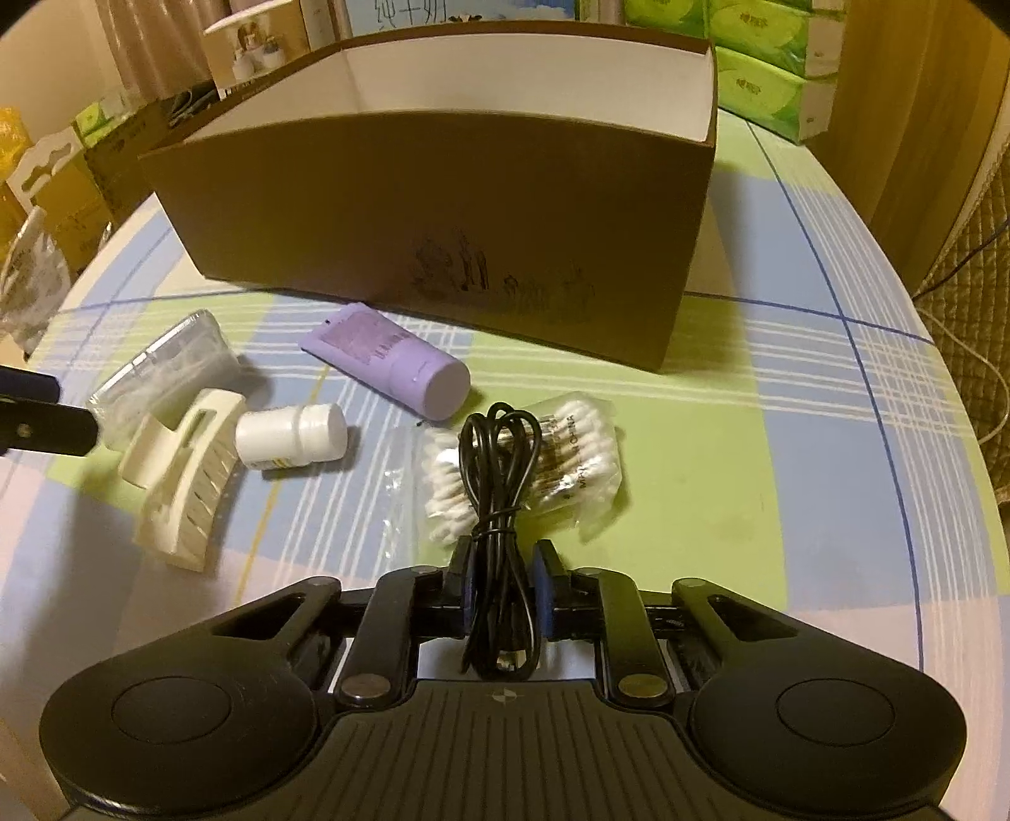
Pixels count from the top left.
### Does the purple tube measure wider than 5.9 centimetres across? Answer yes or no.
no

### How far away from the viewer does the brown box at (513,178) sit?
15.7 centimetres

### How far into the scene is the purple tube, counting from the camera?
21.5 centimetres

